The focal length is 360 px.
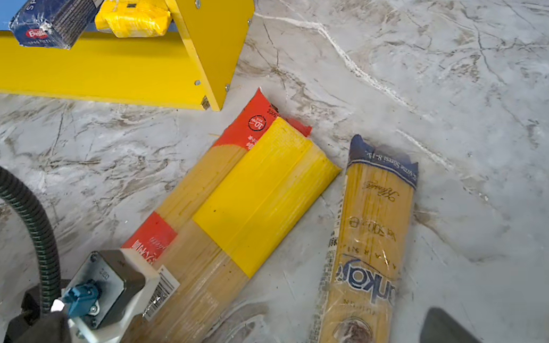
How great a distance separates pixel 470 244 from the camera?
1.173 feet

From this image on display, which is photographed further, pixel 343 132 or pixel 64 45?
pixel 343 132

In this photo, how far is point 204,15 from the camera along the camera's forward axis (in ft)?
1.270

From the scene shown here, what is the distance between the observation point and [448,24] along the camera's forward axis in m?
0.484

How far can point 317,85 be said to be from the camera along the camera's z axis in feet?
1.537

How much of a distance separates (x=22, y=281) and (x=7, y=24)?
0.290 meters

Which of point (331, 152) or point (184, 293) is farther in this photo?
point (331, 152)

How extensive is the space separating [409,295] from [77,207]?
37.9cm

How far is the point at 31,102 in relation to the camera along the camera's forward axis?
53.8 centimetres

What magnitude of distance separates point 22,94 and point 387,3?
23.40 inches

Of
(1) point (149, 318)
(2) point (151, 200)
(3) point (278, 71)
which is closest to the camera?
(1) point (149, 318)

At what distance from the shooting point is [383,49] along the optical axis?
0.481m

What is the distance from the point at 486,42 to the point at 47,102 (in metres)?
0.634

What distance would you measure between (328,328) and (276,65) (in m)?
0.321

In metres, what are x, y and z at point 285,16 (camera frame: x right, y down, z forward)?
(0.017, -0.230, 0.541)

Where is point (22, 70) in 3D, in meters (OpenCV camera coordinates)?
(-0.430, -0.161, 0.562)

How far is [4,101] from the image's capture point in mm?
549

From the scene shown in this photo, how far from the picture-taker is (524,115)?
0.408m

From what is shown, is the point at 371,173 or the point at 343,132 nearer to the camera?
the point at 371,173

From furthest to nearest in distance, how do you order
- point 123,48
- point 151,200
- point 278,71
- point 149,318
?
point 123,48 > point 278,71 > point 151,200 > point 149,318

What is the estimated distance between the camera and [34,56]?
22.59 inches

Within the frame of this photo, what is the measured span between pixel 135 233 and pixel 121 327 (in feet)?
0.540

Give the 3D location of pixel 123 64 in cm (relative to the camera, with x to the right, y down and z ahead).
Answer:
(-23.8, -15.9, 53.1)
